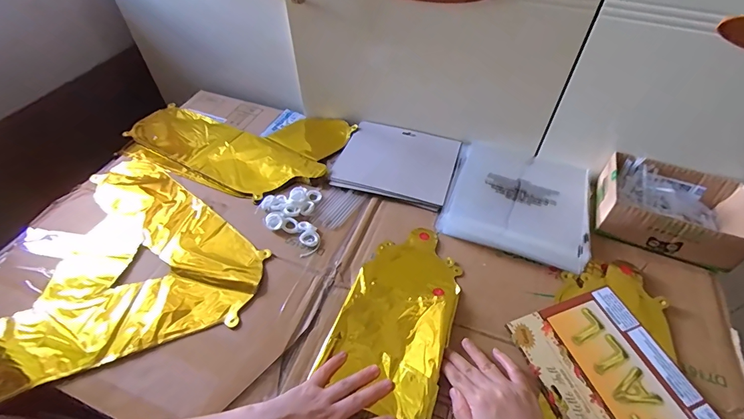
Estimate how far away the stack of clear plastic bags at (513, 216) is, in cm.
62.1
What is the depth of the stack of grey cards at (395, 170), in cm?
67.7
